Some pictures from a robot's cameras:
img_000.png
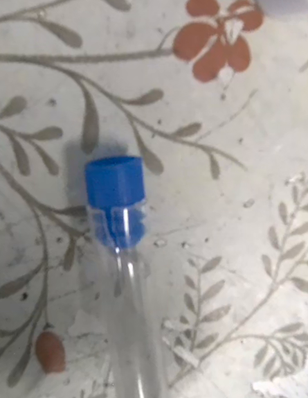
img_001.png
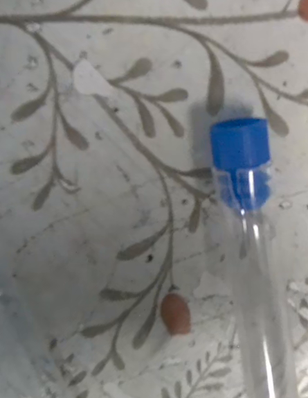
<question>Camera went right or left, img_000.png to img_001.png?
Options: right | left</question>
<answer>left</answer>
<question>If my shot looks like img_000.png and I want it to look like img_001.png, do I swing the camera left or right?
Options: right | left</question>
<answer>left</answer>
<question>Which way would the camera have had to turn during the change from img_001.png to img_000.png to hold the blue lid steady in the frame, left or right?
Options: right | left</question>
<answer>left</answer>
